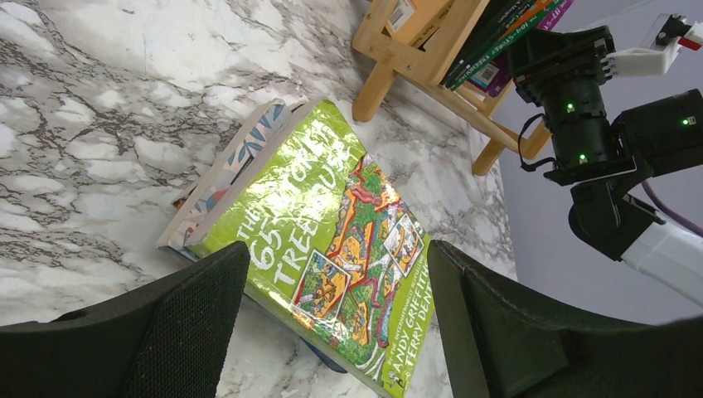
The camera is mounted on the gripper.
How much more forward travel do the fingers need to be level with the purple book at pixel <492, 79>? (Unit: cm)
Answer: 33.6
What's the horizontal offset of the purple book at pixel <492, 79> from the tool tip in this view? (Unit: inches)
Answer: 7.4 to the right
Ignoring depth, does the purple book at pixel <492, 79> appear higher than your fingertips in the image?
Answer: yes
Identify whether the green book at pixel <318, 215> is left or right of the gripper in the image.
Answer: left
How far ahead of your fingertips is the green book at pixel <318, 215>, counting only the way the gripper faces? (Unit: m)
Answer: 0.066
